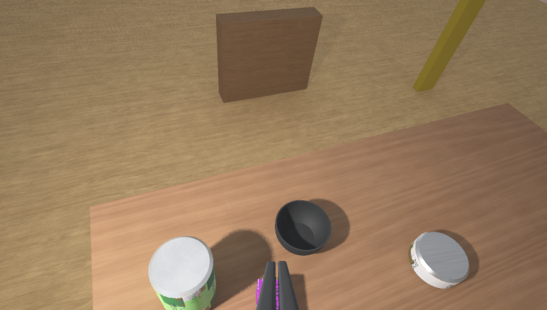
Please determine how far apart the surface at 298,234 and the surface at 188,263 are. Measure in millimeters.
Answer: 209
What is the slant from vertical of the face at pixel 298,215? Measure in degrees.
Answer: 35
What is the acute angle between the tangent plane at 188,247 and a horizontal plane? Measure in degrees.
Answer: 0
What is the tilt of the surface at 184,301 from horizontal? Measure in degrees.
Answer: 90
